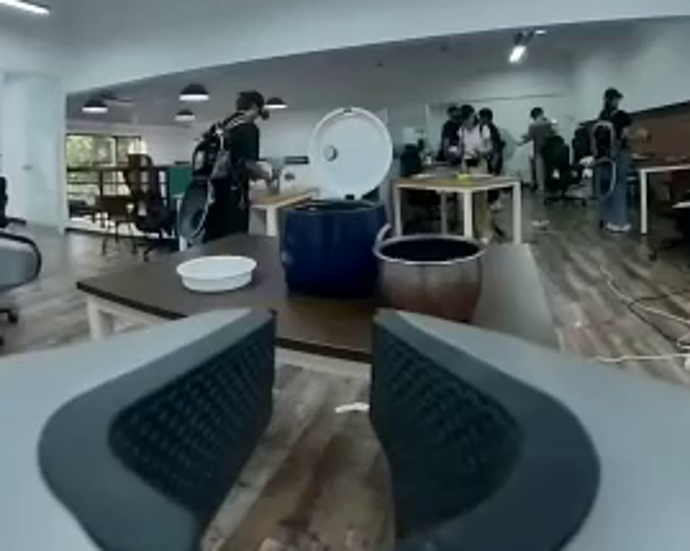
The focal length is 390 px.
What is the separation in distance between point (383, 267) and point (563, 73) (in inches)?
216.04

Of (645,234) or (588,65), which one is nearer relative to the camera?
(645,234)

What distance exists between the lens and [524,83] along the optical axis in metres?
4.725

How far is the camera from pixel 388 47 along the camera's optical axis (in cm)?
326.6

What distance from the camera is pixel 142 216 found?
3.755 m

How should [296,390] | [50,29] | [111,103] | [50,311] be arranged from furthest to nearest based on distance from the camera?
1. [111,103]
2. [50,29]
3. [50,311]
4. [296,390]

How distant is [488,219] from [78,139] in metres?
5.908

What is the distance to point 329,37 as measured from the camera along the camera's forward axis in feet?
10.553

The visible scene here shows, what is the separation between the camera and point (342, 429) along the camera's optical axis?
1.612m

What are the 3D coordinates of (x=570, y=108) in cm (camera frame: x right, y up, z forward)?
(322.3, 208.6, 466.8)

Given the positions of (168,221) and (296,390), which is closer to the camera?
(296,390)

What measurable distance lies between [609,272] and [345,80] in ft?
13.926

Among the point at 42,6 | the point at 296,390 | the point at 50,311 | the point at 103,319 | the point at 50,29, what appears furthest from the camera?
the point at 50,29

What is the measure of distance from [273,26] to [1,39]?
12.486 ft

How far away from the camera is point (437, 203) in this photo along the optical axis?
4.928m

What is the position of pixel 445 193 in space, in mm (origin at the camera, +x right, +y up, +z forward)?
(1196, 923, 4502)

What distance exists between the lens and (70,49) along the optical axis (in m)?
4.183

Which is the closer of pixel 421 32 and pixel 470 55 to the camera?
pixel 421 32

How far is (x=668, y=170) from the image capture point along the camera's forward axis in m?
3.343

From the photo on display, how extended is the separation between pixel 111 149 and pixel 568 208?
689.6 cm

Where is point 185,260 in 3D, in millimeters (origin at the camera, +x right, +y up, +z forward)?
(-535, 31, 1287)

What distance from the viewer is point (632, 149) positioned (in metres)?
3.671

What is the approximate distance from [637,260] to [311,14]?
3.800 m
